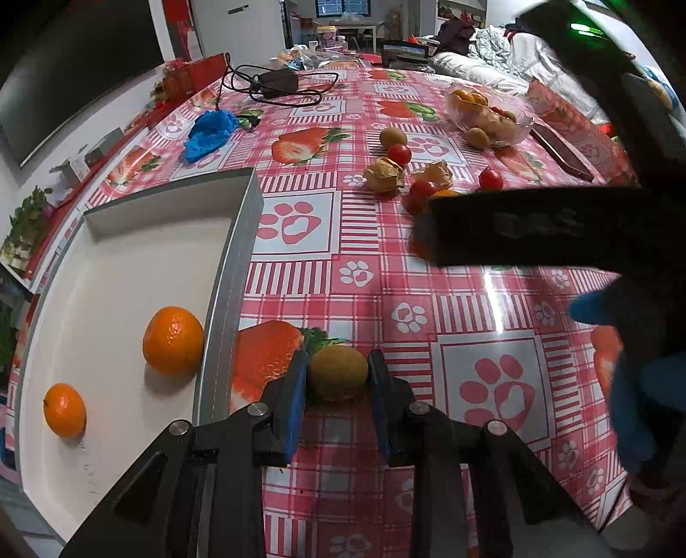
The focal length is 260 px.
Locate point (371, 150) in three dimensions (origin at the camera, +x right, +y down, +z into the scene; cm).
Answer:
(3.5, -14.1, 23.2)

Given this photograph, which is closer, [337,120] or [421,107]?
[337,120]

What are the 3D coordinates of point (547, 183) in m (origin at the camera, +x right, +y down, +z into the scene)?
(0.243, -0.126, 0.212)

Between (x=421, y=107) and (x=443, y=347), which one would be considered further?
(x=421, y=107)

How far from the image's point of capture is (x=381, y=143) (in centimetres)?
22.4

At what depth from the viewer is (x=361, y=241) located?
0.17m

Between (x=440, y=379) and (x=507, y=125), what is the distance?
0.975 ft

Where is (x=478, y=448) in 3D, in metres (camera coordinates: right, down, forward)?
(0.043, 0.047, 0.061)

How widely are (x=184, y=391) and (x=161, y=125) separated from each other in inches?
16.02

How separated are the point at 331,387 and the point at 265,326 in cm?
5.7

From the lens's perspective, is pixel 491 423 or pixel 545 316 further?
pixel 545 316

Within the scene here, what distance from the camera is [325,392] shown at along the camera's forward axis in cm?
10.6

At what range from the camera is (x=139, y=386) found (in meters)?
0.12

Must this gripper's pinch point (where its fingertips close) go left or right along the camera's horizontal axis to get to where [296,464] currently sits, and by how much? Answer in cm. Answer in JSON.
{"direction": "left", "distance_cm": 1.8}

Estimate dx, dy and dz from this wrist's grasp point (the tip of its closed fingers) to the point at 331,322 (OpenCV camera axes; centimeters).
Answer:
(-0.2, -1.9, 1.0)

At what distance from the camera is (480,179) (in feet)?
0.62

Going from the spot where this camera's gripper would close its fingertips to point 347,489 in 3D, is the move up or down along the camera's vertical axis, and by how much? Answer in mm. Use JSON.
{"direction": "down", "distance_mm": 54}

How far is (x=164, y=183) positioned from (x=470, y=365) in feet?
0.83

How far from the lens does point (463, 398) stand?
0.374 ft

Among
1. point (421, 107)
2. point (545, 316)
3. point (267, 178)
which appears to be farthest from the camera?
point (421, 107)

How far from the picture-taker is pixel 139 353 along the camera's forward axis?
0.13m

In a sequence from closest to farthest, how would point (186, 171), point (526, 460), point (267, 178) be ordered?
point (526, 460), point (267, 178), point (186, 171)

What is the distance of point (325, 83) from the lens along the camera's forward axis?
1.293 feet

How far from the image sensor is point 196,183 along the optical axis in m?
0.17

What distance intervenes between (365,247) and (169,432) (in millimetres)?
145

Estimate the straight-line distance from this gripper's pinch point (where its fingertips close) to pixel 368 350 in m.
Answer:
0.02

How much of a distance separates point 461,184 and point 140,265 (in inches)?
11.07
